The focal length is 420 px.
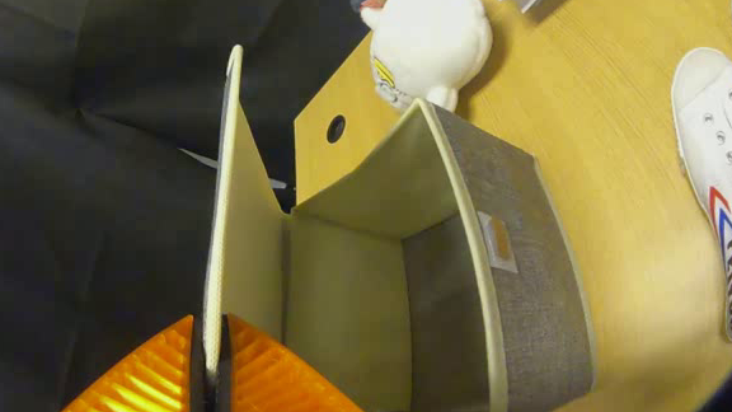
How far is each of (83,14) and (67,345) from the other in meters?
0.803

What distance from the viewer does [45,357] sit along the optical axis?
0.578 metres

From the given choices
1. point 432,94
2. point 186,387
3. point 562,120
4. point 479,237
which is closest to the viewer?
point 186,387

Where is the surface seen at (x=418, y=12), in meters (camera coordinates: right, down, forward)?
(0.076, -0.238, 0.422)

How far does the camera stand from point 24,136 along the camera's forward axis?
70.7 cm

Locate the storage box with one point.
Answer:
[502, 291]

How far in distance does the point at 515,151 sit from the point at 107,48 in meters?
0.848

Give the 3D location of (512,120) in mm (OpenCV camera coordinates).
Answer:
(164, -95, 424)

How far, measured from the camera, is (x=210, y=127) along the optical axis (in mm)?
961

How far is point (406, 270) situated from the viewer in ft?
1.514

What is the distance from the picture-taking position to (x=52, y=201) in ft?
2.336

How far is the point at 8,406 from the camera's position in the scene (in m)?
0.480

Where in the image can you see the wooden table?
(604,62)

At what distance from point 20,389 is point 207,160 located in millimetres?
808

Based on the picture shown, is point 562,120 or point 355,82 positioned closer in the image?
point 562,120

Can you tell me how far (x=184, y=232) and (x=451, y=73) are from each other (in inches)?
29.12

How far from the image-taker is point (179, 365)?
0.335 ft

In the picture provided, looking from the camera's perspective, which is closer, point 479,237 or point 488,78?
point 479,237

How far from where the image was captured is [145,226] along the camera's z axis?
84.7cm
